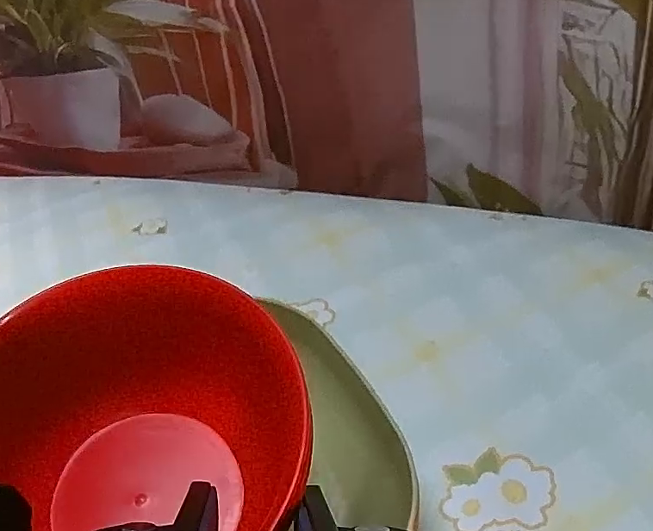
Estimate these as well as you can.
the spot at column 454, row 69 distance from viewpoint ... 41.5 cm
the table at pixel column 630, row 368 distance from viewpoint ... 27.3 cm
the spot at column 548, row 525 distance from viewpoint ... 22.1 cm
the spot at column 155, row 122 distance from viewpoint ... 54.7 cm
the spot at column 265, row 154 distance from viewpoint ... 53.0 cm
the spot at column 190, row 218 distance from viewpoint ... 42.1 cm
